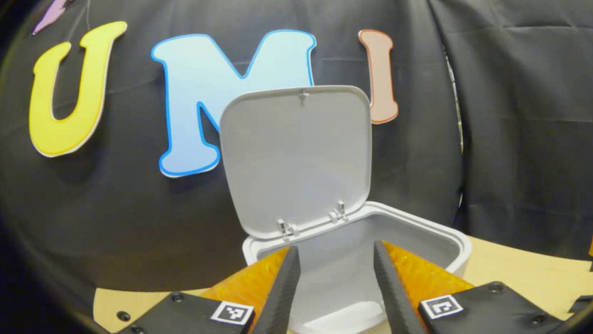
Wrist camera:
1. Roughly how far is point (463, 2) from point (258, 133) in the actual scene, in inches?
32.5 inches
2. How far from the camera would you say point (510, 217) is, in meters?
0.473 meters
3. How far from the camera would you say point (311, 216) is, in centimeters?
31.2 centimeters
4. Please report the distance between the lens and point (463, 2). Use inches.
15.7 inches
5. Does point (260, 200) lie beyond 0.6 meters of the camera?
no
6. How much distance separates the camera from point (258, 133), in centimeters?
25.8 centimeters
